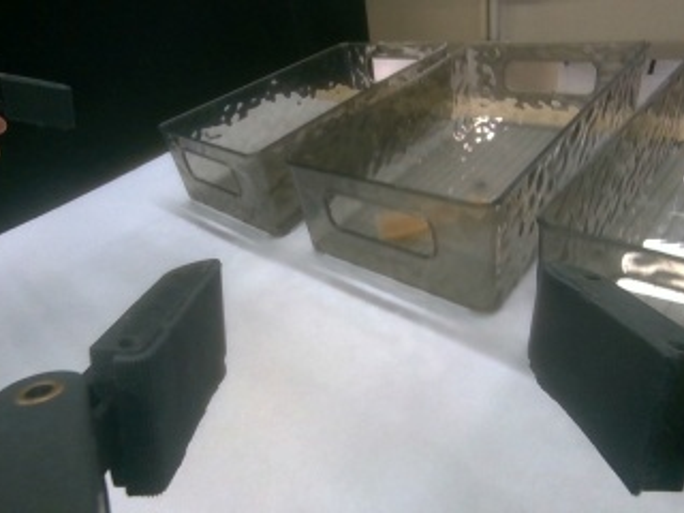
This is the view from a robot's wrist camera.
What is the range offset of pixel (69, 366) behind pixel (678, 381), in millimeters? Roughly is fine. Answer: 240 millimetres
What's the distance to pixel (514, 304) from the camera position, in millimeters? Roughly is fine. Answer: 275 millimetres
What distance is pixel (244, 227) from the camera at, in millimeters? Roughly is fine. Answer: 405 millimetres
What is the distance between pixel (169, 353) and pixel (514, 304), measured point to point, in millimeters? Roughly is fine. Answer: 243 millimetres
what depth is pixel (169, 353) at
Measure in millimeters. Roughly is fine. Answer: 68 millimetres
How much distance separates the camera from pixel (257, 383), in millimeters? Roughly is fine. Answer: 264 millimetres
